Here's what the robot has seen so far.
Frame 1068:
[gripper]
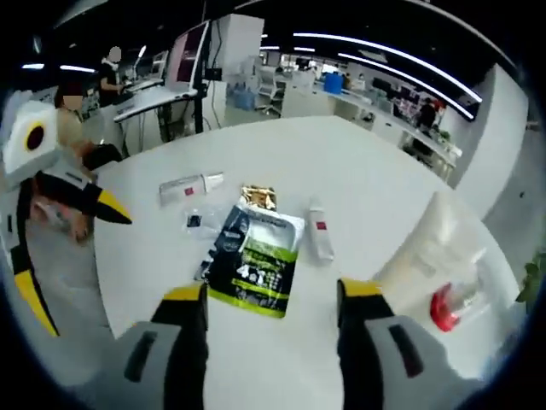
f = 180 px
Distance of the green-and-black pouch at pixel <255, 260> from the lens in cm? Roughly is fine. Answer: 22 centimetres
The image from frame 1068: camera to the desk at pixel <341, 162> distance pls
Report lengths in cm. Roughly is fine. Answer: 47 centimetres
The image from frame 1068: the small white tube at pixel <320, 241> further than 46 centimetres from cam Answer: no
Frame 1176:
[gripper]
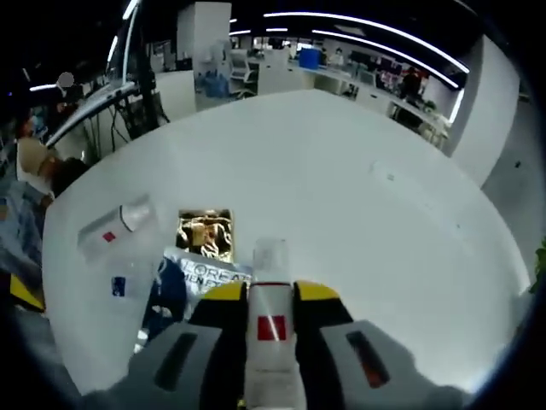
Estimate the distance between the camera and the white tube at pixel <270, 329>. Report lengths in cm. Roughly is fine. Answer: 8 centimetres
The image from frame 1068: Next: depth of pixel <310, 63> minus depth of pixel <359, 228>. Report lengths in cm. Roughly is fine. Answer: 355 centimetres
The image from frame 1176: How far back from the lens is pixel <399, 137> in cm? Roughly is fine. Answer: 47 centimetres
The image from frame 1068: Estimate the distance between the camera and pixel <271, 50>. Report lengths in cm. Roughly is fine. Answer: 381 centimetres
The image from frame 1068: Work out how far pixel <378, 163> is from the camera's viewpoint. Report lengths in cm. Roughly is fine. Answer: 52 centimetres
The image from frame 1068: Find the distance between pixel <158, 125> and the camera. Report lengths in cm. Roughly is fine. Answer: 137 centimetres
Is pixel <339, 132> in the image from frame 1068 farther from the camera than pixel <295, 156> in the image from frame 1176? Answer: yes
